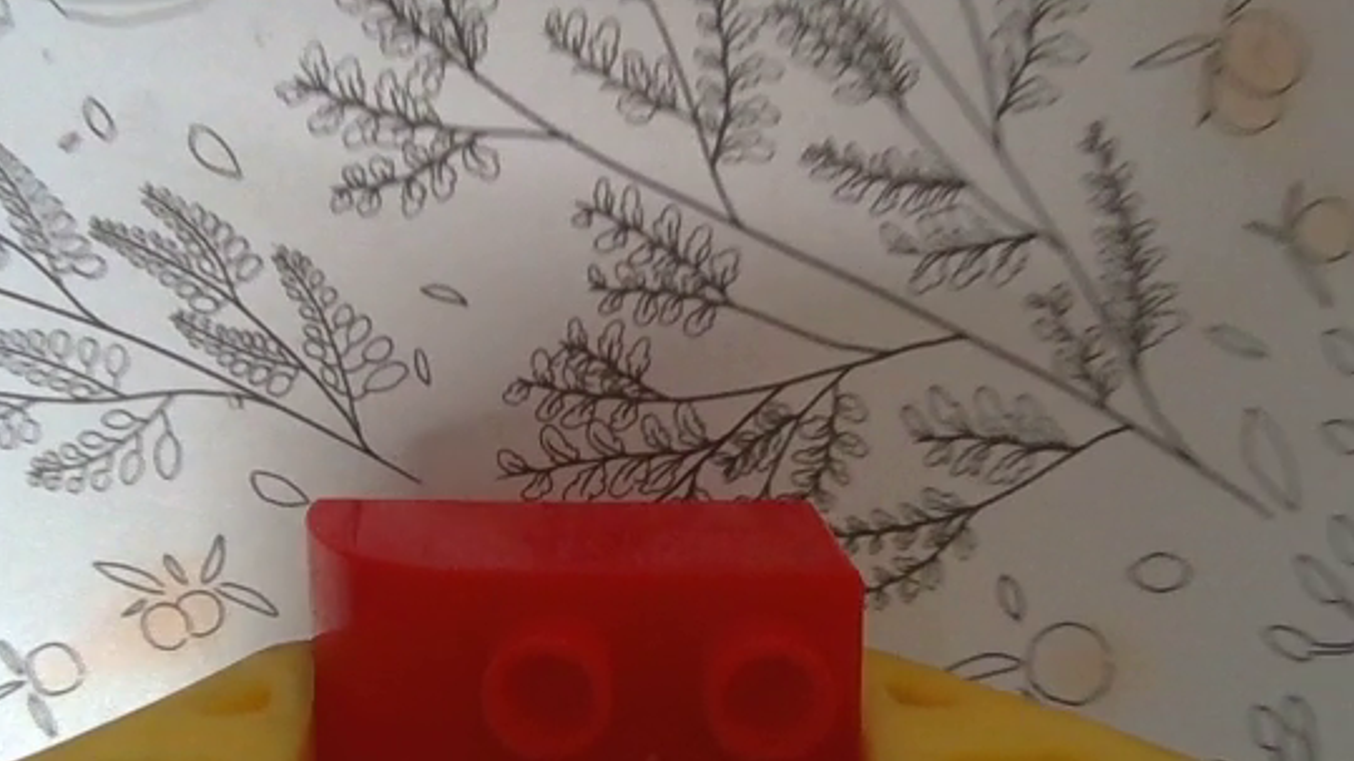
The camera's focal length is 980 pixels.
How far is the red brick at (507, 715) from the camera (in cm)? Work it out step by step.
Physical size ≈ 4.3 cm
Endpoints: (315, 715), (860, 715)
Size in pixels = 860 − 315 = 545 px
Depth = focal length × physical size / size in pixels = 980 × 4.3 / 545 = 7.7 cm
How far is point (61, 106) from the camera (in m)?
0.11
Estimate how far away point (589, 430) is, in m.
0.10
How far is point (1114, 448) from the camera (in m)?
0.10
